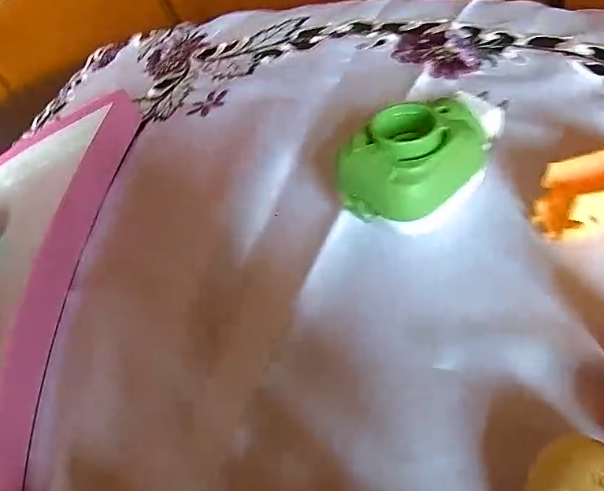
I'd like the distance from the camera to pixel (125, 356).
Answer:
Approx. 20.7 cm
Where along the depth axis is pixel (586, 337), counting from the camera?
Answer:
Approx. 14.9 cm
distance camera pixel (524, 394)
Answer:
Approx. 14.4 cm
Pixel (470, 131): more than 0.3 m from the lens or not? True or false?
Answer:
False
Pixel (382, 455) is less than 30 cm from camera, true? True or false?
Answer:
True
